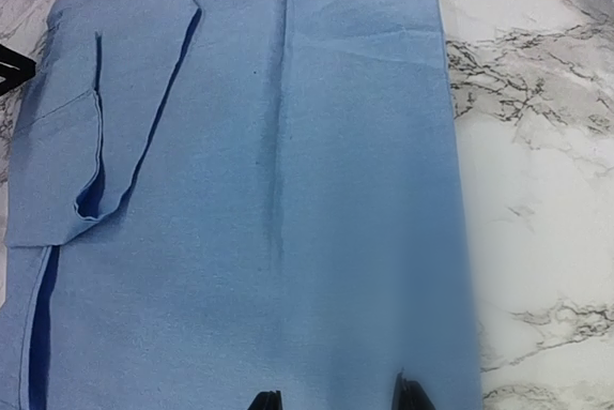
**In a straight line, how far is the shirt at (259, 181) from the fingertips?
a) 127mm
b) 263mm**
a)

